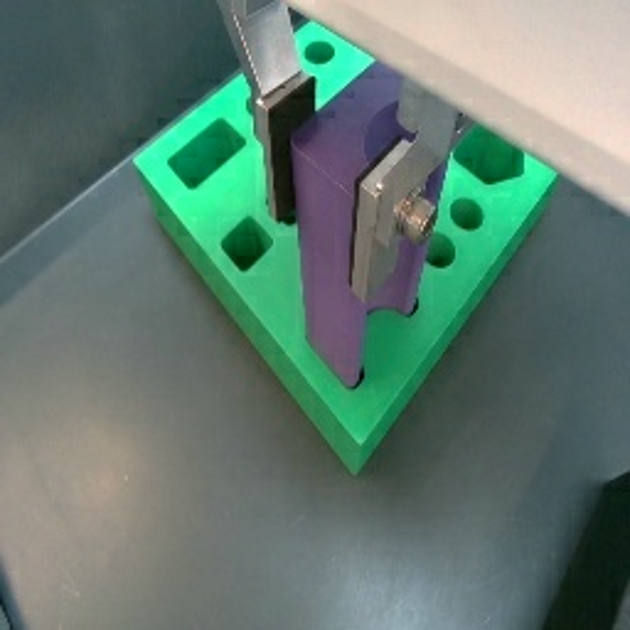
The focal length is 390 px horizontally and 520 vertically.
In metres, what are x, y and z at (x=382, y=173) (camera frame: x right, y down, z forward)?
(0.021, -0.030, 0.108)

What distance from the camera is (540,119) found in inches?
2.56

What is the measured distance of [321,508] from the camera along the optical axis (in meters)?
0.231

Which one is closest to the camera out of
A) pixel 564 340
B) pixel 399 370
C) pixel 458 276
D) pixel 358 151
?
pixel 358 151

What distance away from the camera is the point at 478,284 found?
0.235 m

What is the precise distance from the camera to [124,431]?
0.832ft

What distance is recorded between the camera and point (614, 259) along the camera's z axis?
0.957ft

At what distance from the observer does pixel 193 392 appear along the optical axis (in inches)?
10.35

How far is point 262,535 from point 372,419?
0.087m

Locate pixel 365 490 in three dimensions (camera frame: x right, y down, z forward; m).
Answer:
(0.035, 0.081, 0.234)

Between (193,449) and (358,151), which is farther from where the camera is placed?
(193,449)

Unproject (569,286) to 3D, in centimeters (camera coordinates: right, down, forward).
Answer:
(19.5, -1.6, 28.4)

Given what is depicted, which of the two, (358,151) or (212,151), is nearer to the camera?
(358,151)

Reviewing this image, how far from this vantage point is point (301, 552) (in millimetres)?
222

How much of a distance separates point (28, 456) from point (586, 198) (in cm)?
44.5

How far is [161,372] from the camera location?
27.0 cm

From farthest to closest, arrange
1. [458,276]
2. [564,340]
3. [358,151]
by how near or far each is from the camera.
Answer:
1. [564,340]
2. [458,276]
3. [358,151]

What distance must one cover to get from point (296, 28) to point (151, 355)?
32.0 centimetres

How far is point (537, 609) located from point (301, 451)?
14.5 centimetres

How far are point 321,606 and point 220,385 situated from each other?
12.1cm

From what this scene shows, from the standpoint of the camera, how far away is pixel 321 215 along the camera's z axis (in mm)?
140

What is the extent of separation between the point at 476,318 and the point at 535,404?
0.057 metres

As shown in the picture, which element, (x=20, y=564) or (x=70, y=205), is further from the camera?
(x=70, y=205)
